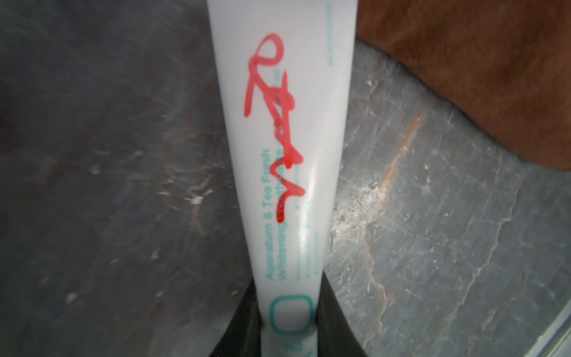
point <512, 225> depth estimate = 12.9 centimetres
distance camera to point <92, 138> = 9.4 centimetres
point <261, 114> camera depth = 6.3 centimetres
